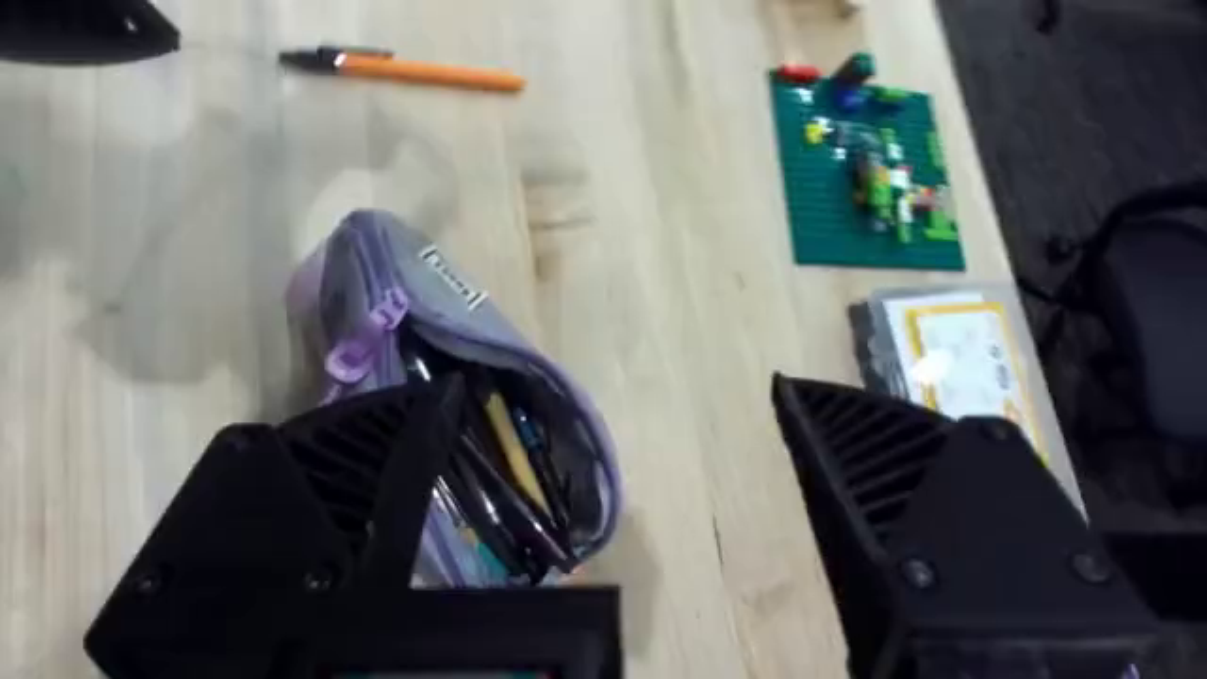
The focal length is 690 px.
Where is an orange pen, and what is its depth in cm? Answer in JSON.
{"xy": [408, 74], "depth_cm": 43.0}
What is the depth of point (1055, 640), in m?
0.10
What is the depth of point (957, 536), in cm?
12.2
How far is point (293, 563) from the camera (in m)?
0.11
